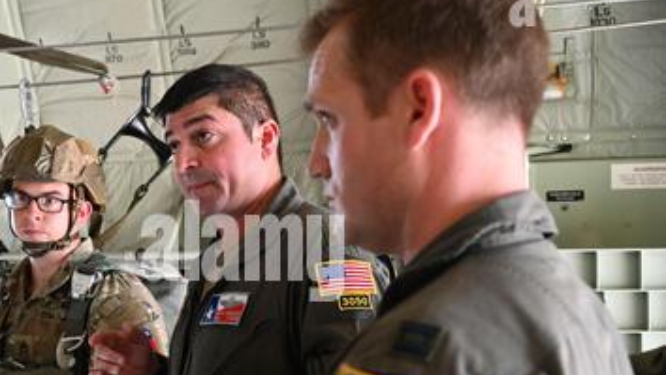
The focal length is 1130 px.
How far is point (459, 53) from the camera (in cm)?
99.4
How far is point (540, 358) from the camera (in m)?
0.910
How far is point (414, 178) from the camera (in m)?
1.007
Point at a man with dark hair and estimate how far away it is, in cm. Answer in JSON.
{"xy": [237, 291], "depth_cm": 157.3}
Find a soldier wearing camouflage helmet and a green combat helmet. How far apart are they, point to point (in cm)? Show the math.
Soldier wearing camouflage helmet: pixel (42, 349), depth: about 202.5 cm
Green combat helmet: pixel (53, 166), depth: about 209.8 cm
Gap across the image: about 33.3 cm
Depth gap = 209.8 - 202.5 = 7.3 cm
Total distance = sqrt(gap across the image^2 + depth gap^2) = sqrt(33.3^2 + 7.3^2) = 34.1 cm
